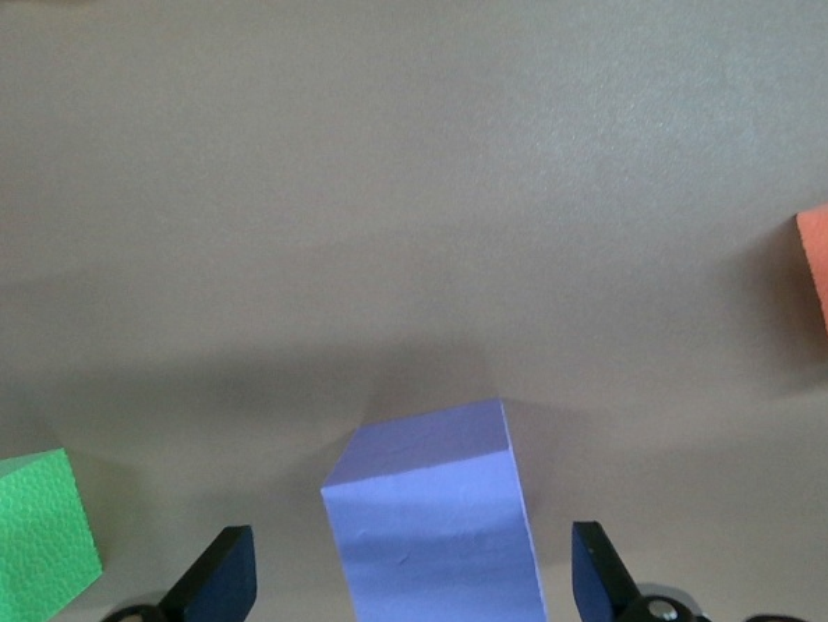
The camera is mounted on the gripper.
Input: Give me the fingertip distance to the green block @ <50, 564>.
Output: 15.8cm.
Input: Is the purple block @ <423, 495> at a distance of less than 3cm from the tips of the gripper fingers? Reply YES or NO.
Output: YES.
